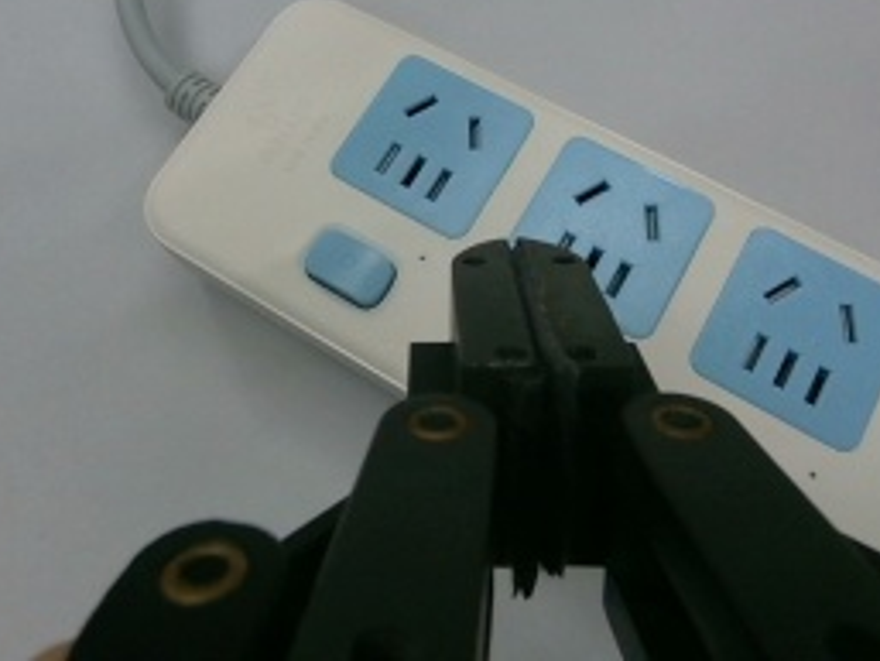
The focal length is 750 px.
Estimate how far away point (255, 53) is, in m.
0.173
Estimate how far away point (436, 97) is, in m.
0.165
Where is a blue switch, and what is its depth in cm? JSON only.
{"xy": [347, 265], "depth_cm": 15.2}
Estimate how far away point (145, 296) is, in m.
0.185
